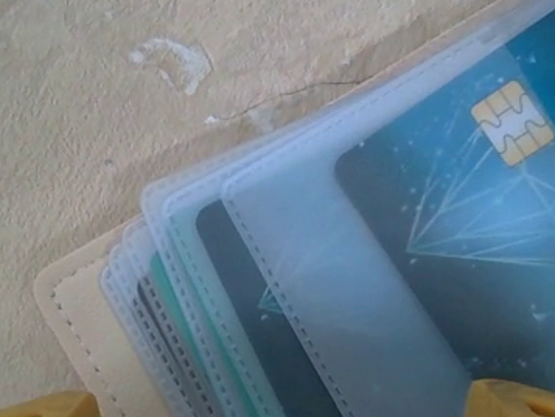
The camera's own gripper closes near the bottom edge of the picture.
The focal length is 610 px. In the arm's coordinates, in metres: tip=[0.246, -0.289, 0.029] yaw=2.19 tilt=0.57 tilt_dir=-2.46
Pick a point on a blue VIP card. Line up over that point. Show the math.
Blue VIP card: pixel (544, 201)
Spot straight below the gripper: (279, 408)
Offset right in the picture: about 0.040 m
Offset up in the picture: about 0.033 m
Picture right, in the arm's axes = (cos(yaw), sin(yaw)) = (cos(2.19), sin(2.19)) = (-0.580, 0.814)
Picture up, in the arm's axes = (-sin(yaw), cos(yaw)) = (-0.814, -0.580)
Move = offset right * picture right + offset up * picture up = 0.040 * (-0.580, 0.814) + 0.033 * (-0.814, -0.580) = (-0.050, 0.013) m
New position = tip + move = (0.246, -0.289) + (-0.050, 0.013) = (0.196, -0.276) m
Length of the move = sqrt((-0.050)^2 + 0.013^2) = 0.052 m
Lined up before the move (within 0.02 m)? 0.052 >= 0.02, so no
